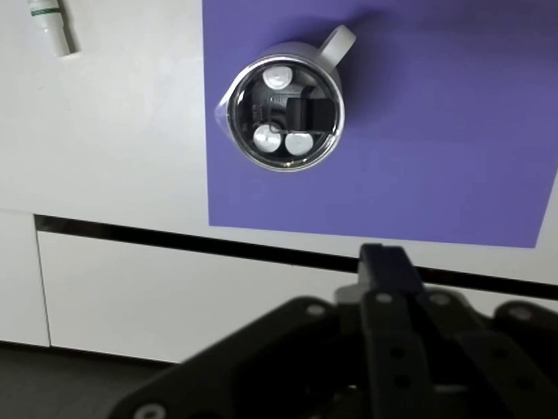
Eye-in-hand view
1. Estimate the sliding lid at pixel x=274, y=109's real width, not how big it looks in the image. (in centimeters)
8.0 centimeters
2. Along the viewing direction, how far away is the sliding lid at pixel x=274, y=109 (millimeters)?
362 millimeters
